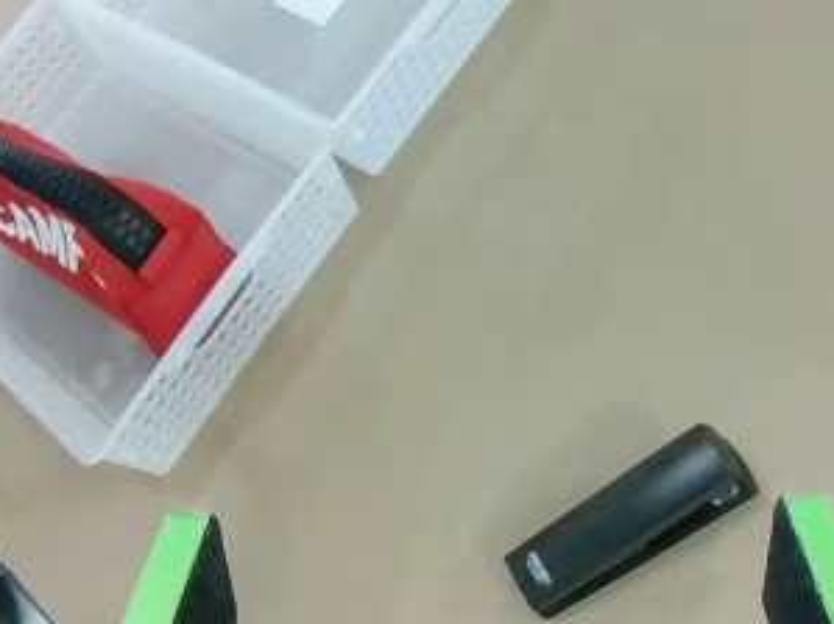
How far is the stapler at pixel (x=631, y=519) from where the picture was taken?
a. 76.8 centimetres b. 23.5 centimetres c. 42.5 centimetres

c.

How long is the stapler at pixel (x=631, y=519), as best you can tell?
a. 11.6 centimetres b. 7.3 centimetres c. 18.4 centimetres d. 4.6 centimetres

a.

